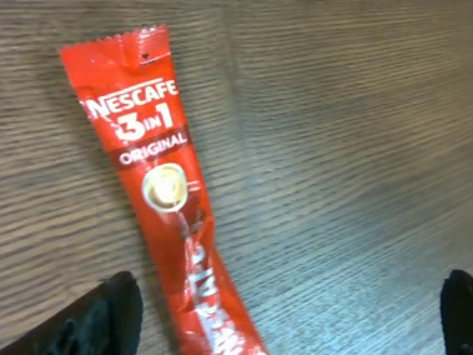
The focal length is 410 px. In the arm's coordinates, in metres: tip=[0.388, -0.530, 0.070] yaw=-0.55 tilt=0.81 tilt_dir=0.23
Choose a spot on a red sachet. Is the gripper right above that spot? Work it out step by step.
Red sachet: at (119, 68)
Going straight down, the gripper lands at: (192, 254)
Error right in the image ~ -0.028 m
Error up in the image ~ 0.061 m
Image right, in the arm's axes = (cos(yaw), sin(yaw)) = (cos(-0.55), sin(-0.55)) = (0.853, -0.523)
Image up, in the arm's axes = (-sin(yaw), cos(yaw)) = (0.523, 0.853)
Move = error right * image right + error up * image up = -0.028 * (0.853, -0.523) + 0.061 * (0.523, 0.853) = (0.008, 0.067) m
Target = tip + move = (0.388, -0.530) + (0.008, 0.067) = (0.396, -0.463) m
Distance to move = sqrt(0.008**2 + 0.067**2) = 0.067 m
Lined up (within 0.02 m)? 0.067 >= 0.02, so no
